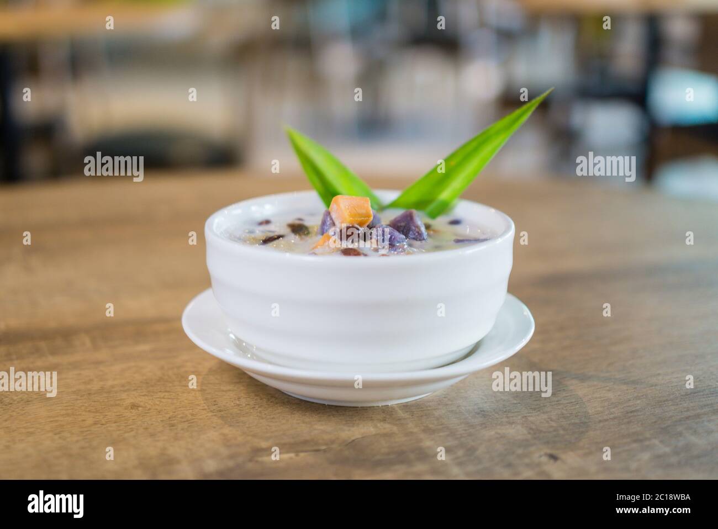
<question>checking depth order, the white saucer plate at x=354, y=383 or the green pandan leaf at x=462, y=165 nearer the camera?</question>
<answer>Should be the white saucer plate.</answer>
<question>Is it the case that the point at x=387, y=366 is closer to the camera than the point at x=628, y=311?</question>
<answer>yes</answer>
<question>Tell me the distance from the viewpoint to the white ceramic bowl at x=358, y=294.</question>
<answer>I'd say 435 mm.</answer>
<question>What distance separates the bowl rim at x=347, y=262 from the camera?</question>
<answer>It's about 432 mm away.</answer>
